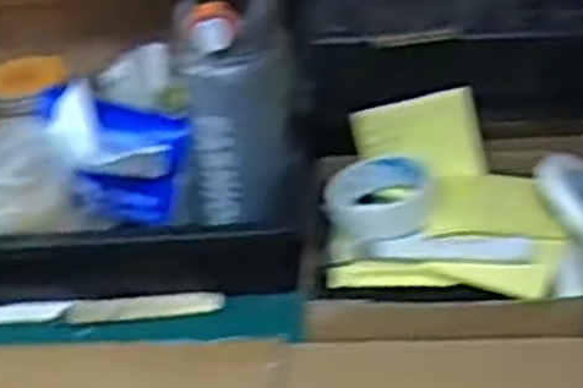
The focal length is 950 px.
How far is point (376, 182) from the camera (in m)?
0.788
